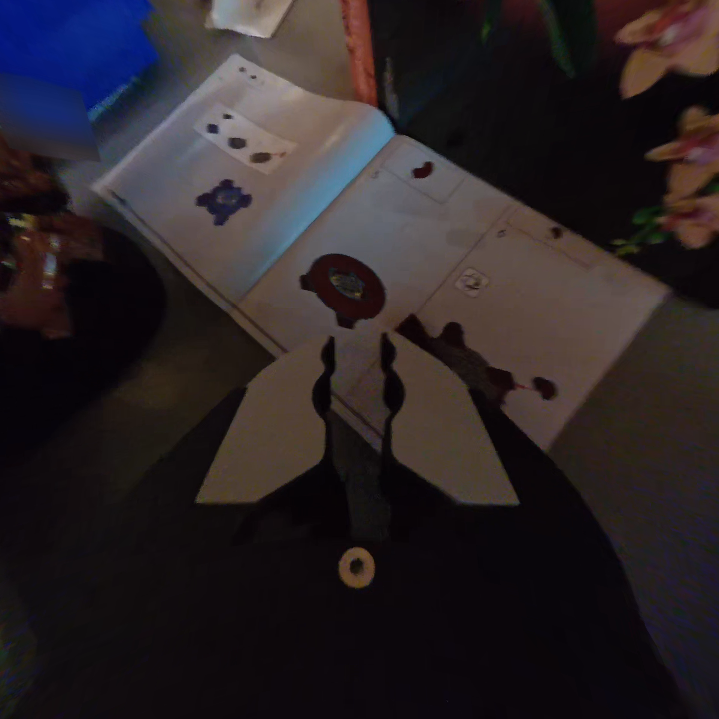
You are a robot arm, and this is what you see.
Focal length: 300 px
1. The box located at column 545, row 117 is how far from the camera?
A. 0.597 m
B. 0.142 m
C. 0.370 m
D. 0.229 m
B.
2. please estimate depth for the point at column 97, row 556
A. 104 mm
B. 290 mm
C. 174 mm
C.
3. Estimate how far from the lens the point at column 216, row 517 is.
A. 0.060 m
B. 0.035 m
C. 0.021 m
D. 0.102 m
A.
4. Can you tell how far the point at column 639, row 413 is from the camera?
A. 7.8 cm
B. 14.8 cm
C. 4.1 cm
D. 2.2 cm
B.
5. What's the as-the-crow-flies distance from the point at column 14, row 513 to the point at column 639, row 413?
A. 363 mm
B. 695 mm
A.
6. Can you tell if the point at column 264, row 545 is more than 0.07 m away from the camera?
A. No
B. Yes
A.
